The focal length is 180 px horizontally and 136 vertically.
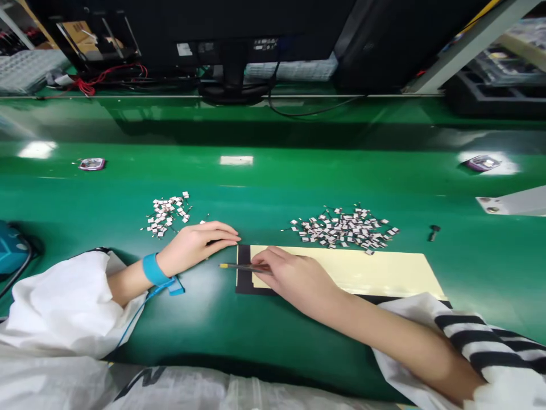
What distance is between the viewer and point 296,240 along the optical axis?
0.974 feet

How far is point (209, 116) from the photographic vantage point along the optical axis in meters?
0.57

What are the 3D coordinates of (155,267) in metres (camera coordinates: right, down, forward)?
(-0.140, 0.103, 0.183)

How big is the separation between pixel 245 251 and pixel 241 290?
0.07 meters

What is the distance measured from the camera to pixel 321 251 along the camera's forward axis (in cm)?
29.6

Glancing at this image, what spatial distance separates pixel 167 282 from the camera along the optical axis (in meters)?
0.20

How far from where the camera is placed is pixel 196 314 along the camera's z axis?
20.3 centimetres

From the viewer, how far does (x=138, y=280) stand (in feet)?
0.57

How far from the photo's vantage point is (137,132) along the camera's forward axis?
1.979ft

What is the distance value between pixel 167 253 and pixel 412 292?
33.1 cm

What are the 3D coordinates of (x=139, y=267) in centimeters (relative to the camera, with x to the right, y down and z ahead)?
(-16.4, 10.6, 18.1)

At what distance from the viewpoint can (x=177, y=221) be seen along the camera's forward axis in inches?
10.36

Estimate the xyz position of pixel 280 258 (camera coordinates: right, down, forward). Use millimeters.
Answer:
(7, 84, 220)

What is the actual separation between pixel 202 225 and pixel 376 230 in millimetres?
270

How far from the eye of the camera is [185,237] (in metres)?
0.20
